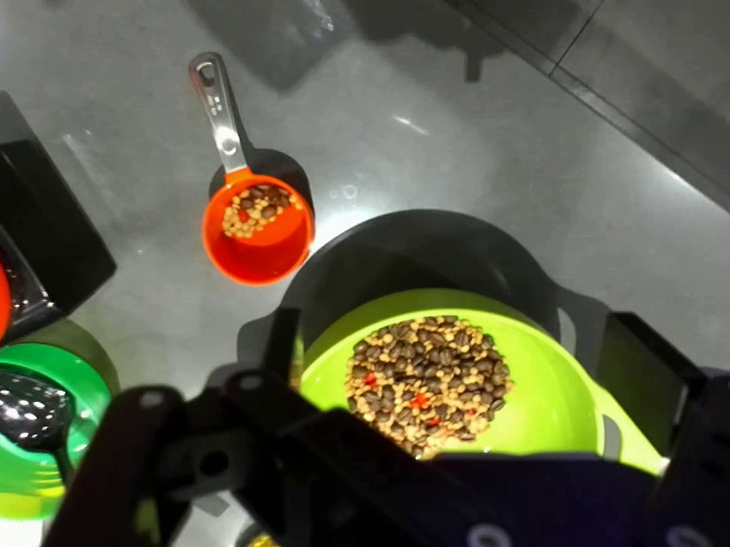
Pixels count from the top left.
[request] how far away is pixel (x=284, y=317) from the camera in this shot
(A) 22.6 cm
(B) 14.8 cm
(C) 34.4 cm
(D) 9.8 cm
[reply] B
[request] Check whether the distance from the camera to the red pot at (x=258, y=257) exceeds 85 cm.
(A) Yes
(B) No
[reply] B
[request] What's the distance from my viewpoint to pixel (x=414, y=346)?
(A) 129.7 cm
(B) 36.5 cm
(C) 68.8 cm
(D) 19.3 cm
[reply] B
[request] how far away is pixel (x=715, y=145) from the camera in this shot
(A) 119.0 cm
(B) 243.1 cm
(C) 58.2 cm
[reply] A
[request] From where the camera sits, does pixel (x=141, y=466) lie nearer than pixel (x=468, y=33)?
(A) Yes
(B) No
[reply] A
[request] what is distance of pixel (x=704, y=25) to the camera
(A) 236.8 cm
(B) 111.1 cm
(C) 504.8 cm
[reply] B
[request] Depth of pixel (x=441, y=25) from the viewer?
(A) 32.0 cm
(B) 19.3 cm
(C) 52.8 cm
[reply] A
